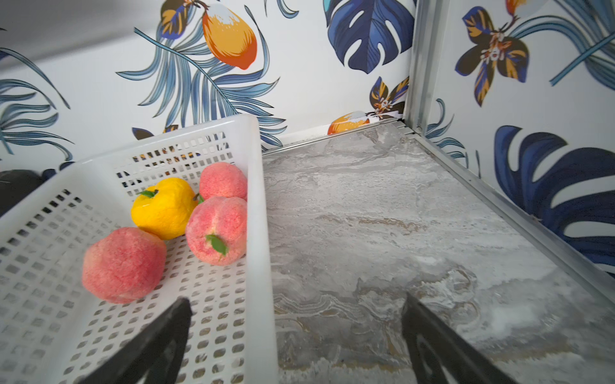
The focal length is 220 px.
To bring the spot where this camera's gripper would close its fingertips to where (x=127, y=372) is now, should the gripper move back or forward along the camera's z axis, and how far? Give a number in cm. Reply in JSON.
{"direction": "back", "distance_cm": 3.4}

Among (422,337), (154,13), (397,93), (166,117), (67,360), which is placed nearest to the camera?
(422,337)

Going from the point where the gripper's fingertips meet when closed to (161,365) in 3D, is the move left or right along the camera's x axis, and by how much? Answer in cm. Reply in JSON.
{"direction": "left", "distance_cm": 5.1}

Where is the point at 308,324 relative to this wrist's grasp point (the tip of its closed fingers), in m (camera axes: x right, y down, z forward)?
(0.009, 0.063, 0.096)

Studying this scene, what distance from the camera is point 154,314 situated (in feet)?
0.724

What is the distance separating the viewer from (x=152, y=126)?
406mm

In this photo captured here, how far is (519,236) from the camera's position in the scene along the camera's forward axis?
0.223 m

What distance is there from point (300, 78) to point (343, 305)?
354mm

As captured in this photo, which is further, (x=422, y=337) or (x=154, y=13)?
(x=154, y=13)

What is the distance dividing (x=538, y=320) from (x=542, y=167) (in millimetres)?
148

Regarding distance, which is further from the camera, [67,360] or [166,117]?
[166,117]

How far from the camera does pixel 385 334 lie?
0.578 feet

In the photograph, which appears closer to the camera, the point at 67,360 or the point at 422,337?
the point at 422,337

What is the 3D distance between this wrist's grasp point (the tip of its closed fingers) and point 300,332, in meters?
0.115

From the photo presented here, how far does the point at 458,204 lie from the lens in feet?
0.865

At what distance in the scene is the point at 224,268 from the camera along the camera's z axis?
24.6 centimetres

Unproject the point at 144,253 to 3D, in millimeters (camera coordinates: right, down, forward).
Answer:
(-161, 64, 226)

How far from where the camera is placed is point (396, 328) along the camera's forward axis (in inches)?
7.03

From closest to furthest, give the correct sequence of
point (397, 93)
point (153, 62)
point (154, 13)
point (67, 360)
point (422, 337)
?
point (422, 337)
point (67, 360)
point (154, 13)
point (153, 62)
point (397, 93)

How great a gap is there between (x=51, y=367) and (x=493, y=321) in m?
0.394

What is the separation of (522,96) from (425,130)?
0.144m

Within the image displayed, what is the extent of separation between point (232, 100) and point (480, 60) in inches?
14.75

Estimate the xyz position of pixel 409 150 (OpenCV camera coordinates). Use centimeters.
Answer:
(18.7, -5.8, 35.9)

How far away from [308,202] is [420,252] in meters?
0.145

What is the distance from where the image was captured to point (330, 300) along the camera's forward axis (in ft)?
0.669

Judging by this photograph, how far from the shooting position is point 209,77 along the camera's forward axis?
0.374 m

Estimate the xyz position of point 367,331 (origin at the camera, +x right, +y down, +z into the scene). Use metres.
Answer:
(0.059, 0.112, 0.180)
